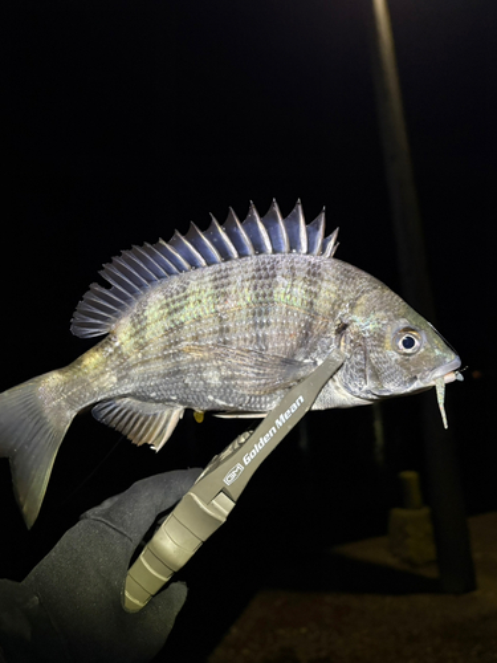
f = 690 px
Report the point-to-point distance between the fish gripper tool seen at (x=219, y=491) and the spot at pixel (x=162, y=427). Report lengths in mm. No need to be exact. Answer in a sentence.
Going straight from the fish gripper tool seen at (x=219, y=491) to the spot at pixel (x=162, y=427) covers 81 millimeters.

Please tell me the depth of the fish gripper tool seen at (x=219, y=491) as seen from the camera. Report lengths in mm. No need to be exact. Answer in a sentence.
The fish gripper tool seen at (x=219, y=491) is at a depth of 451 millimeters.

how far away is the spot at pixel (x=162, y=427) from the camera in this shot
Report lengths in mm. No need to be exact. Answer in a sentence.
The distance between the lens and the spot at pixel (x=162, y=427) is 510 millimeters.

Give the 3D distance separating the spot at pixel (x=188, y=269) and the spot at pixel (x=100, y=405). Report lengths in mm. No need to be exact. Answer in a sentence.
A string stretched from the spot at pixel (x=188, y=269) to the spot at pixel (x=100, y=405) would measure 120 millimeters.

